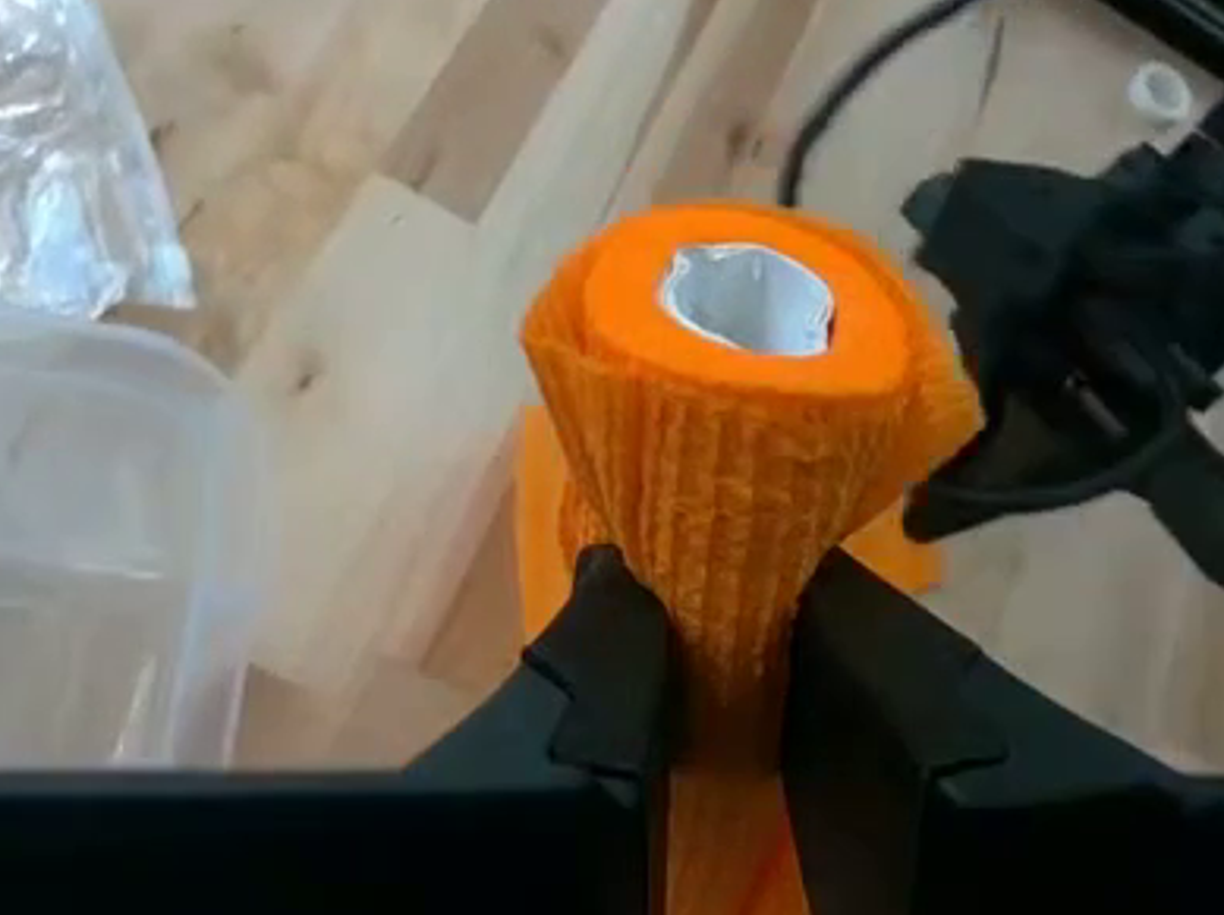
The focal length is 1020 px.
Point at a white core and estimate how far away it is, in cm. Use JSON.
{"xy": [744, 300], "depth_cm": 10.4}
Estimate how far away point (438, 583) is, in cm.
34.7
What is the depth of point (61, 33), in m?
0.364
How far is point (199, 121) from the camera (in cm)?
37.1
